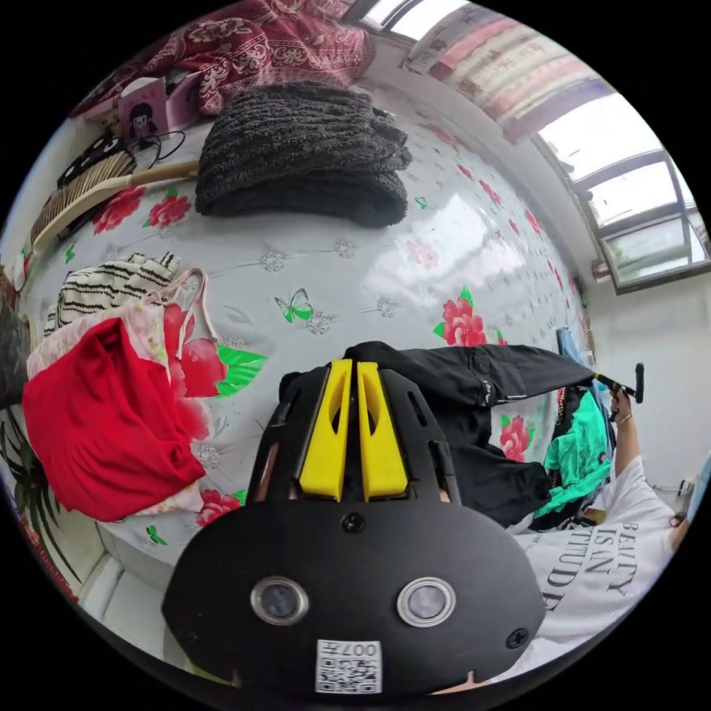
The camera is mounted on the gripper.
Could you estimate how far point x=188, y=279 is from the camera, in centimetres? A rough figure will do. Approximately 17 cm.
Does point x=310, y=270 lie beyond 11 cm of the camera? Yes.
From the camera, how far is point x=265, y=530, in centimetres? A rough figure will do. Roughly 4 cm from the viewpoint.
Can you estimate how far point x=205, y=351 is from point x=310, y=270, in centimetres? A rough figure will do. My estimate is 15 cm.
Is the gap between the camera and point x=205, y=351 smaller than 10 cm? No.
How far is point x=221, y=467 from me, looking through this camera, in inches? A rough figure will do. That's 7 in.
